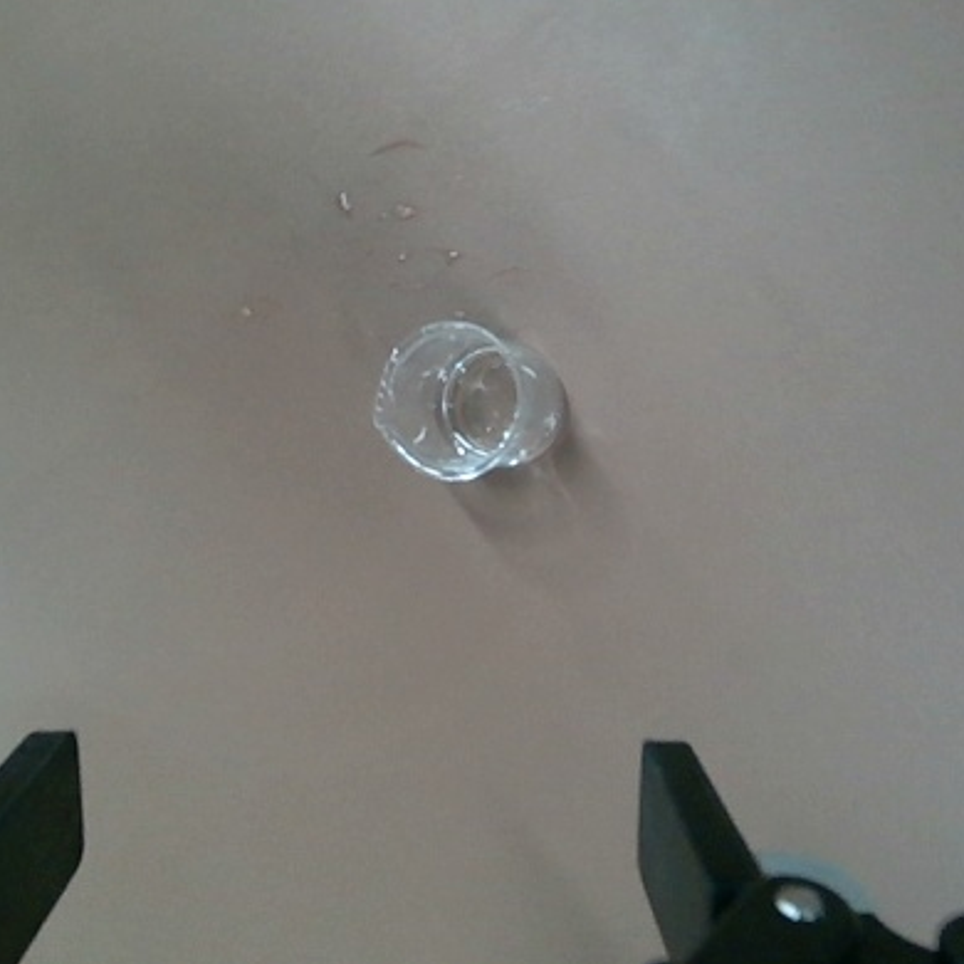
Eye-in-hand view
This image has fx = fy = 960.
What is the full left/right, up/down, forward/back move of the jaws toward the cup at (470, 406) in centimetres? No need to be exact. Digits only. Use signs: + is right and down and forward. (3, -4, 19)
